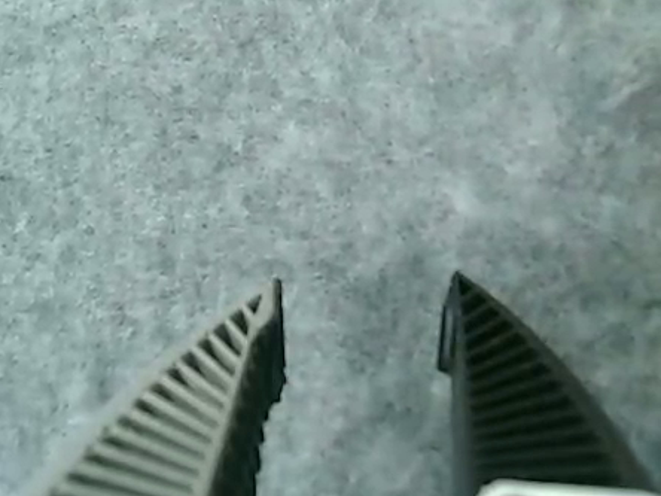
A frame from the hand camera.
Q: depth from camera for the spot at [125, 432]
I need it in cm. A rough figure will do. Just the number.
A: 9
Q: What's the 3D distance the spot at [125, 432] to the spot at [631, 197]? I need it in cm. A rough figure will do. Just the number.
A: 10
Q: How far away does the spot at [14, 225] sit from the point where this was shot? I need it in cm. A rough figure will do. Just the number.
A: 15
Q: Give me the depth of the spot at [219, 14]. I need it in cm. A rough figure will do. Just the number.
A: 15
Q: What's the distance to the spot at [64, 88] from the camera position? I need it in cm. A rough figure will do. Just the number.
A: 15
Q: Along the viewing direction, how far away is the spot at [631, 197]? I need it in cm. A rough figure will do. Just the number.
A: 13
